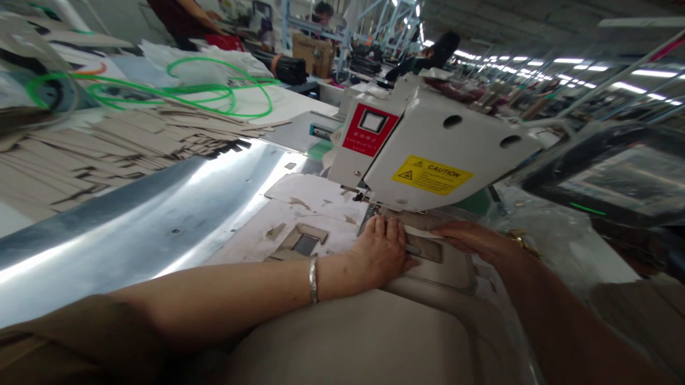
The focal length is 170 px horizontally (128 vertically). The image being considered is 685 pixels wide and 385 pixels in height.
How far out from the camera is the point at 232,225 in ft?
0.87

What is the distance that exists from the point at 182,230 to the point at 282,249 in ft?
0.47

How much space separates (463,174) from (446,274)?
24.6 centimetres

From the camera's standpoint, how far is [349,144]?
17.1 centimetres

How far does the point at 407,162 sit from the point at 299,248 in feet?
0.74

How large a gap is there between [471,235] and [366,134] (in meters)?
0.26

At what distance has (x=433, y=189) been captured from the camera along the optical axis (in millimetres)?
180

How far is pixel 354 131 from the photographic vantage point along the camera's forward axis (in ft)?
0.52

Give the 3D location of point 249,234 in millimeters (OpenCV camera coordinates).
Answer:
(-146, 80, 259)

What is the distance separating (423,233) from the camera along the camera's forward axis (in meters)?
0.32

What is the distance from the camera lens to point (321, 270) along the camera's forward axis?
0.19 meters

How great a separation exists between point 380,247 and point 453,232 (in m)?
0.15

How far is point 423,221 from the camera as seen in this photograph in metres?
0.36

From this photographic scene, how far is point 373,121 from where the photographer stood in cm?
14.2

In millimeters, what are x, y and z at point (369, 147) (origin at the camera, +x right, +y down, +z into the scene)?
(23, -61, 167)

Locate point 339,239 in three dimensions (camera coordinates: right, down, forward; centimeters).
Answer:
(-1.2, 10.3, 28.9)

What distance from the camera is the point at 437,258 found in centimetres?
30.1
